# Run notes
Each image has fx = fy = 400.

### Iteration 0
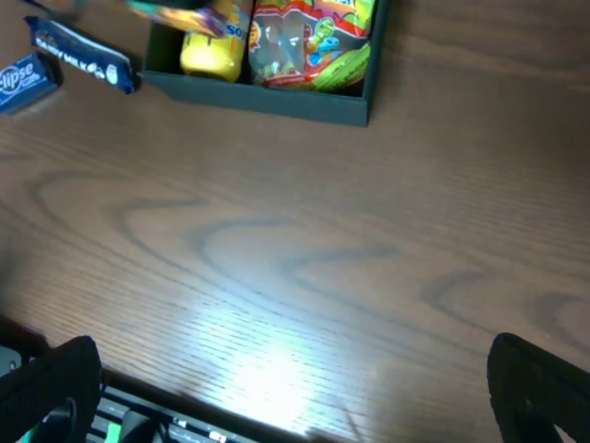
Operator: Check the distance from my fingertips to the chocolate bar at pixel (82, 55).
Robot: 43.3 cm

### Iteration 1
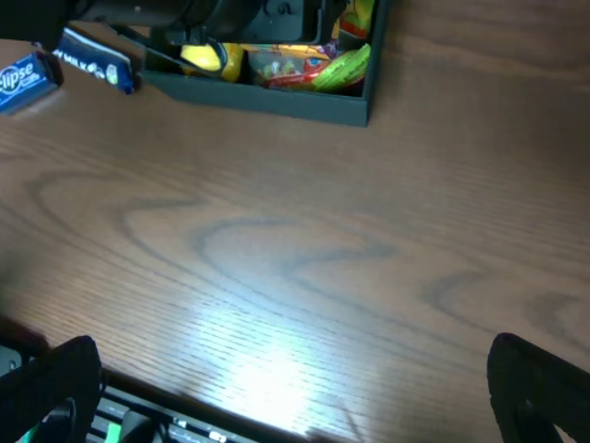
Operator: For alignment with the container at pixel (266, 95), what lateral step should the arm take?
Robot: 2.1 cm to the left

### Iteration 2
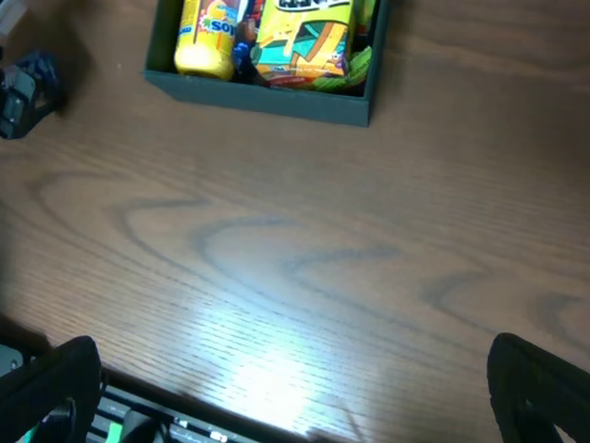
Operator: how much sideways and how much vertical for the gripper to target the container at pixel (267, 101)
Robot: 2.1 cm to the left / 1.8 cm up

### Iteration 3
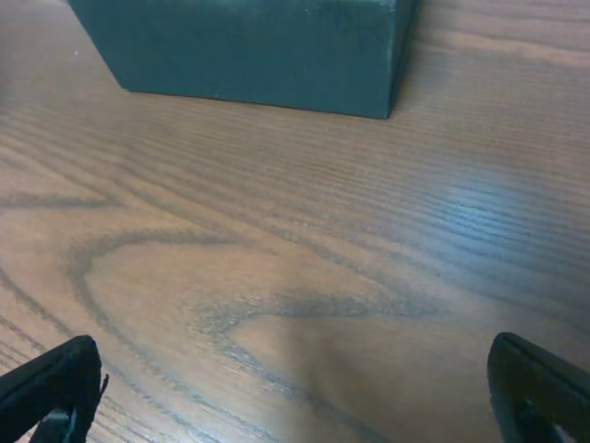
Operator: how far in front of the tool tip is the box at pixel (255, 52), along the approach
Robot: 18.6 cm
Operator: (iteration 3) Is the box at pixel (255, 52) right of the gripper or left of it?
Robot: left
